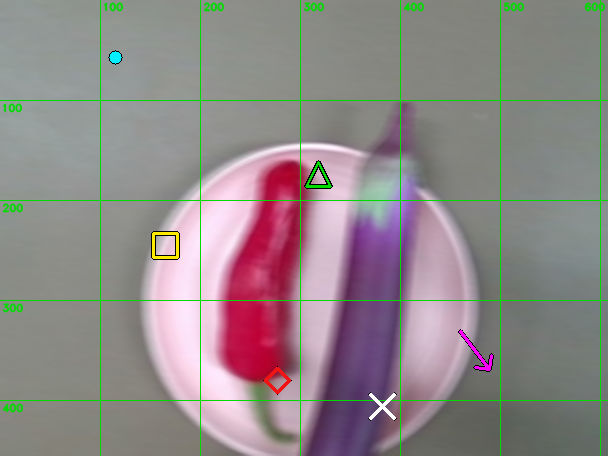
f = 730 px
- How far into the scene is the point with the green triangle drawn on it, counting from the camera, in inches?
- Approx. 17.8 in.
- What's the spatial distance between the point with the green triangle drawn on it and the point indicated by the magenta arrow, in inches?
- Approx. 6.5 in.
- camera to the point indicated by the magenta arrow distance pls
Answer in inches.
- Approx. 18.7 in.
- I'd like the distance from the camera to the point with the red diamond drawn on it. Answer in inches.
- Approx. 18.2 in.
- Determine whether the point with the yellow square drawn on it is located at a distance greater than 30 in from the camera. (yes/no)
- No.
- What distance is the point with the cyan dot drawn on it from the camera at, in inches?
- Approx. 18.0 in.
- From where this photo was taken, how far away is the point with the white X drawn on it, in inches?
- Approx. 16.5 in.
